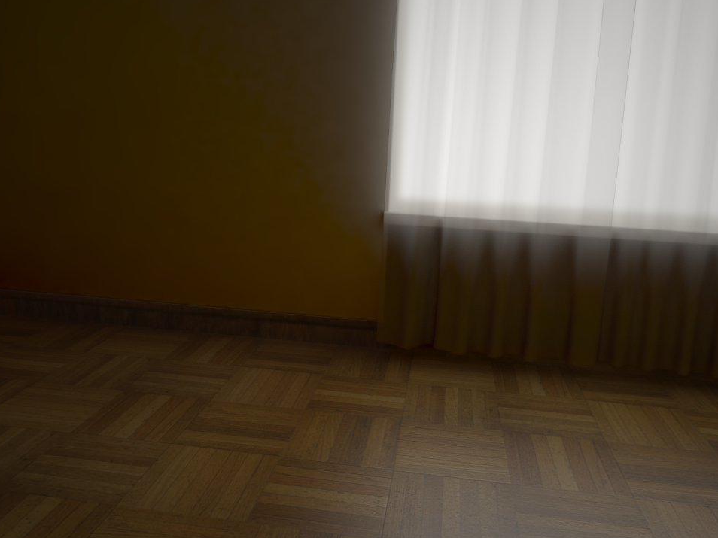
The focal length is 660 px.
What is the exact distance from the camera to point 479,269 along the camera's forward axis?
2160 mm

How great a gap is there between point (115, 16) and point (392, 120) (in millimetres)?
1041

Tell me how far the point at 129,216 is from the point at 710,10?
79.0 inches

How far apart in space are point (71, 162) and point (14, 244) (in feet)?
1.29

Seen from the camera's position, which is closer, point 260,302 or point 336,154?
point 336,154

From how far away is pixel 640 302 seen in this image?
2123 millimetres

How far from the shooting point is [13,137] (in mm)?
2376

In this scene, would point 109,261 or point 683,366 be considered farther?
point 109,261

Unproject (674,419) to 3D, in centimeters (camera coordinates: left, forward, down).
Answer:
(-87, 188, 41)

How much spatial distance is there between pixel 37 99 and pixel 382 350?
1520 millimetres

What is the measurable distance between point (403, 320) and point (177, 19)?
4.18ft

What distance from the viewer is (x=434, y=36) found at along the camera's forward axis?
2.00 meters

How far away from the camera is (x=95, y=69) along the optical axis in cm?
228

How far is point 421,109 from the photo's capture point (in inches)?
80.8

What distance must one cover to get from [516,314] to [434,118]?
2.26ft

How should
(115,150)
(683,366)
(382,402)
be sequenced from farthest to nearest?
(115,150) → (683,366) → (382,402)

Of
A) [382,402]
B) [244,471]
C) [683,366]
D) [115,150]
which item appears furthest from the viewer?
[115,150]

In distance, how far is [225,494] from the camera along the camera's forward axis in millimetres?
1411

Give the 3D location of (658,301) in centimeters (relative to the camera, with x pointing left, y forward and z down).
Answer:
(-92, 208, 10)

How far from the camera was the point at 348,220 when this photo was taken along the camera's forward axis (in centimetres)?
227

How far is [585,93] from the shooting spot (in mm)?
2019

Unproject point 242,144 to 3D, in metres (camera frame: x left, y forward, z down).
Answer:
(0.40, 2.26, -0.43)

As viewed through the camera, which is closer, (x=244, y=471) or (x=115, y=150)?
(x=244, y=471)
